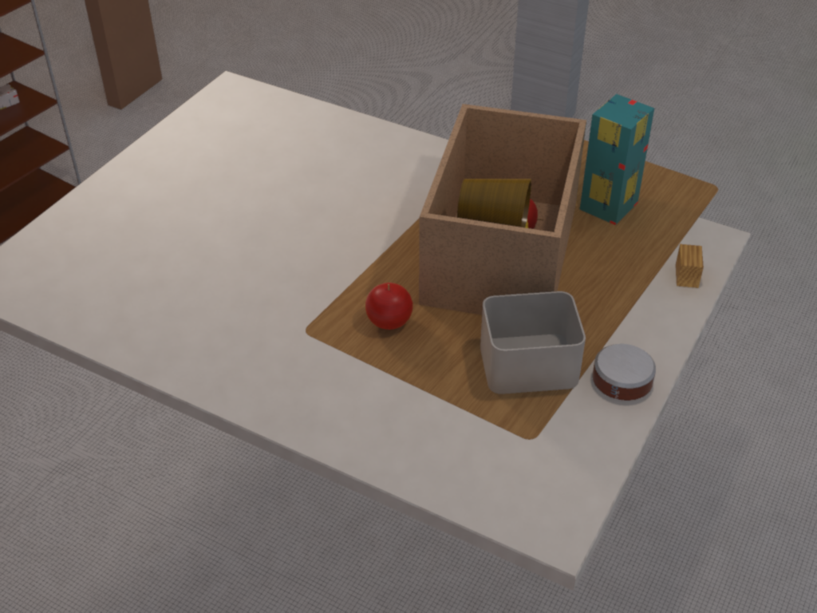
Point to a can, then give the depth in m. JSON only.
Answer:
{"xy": [624, 372], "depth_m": 1.496}

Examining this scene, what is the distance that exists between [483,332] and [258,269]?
39.4 cm

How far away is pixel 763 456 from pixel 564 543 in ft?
4.113

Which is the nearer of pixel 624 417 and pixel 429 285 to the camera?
pixel 624 417

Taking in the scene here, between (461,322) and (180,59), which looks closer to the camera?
(461,322)

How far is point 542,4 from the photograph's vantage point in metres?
3.157

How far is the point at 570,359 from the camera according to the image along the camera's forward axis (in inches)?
58.28

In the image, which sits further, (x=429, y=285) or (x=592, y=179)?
(x=592, y=179)

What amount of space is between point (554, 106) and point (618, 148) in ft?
5.602

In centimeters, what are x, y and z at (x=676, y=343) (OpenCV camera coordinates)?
(39.3, 5.4, 158.6)

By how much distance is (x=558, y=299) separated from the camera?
1.550 m

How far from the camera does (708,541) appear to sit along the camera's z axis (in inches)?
89.22

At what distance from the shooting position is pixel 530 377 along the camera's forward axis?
1.497 m

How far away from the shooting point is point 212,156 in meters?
1.932

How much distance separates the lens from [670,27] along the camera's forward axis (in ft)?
12.629

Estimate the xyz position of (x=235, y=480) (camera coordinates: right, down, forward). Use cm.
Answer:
(-38.0, 38.2, 238.6)

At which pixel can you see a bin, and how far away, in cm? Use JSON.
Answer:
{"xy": [529, 330], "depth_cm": 158.7}

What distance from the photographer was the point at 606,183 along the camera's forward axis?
68.85 inches

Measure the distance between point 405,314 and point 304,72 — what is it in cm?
223.3
